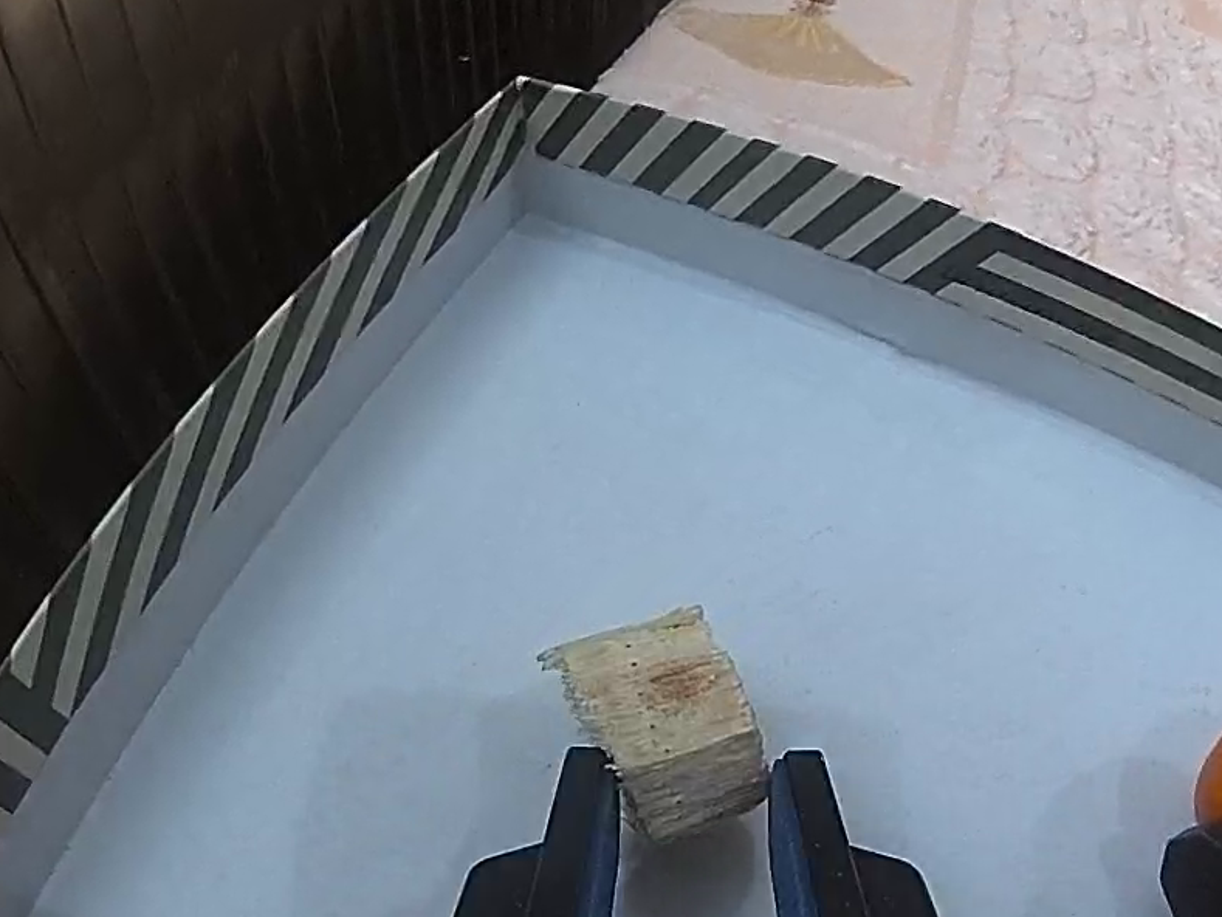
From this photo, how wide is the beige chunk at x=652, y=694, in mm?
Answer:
Close to 19mm.
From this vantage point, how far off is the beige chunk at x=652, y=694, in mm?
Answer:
Approximately 118mm.
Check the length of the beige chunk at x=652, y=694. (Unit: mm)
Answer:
Roughly 28mm.
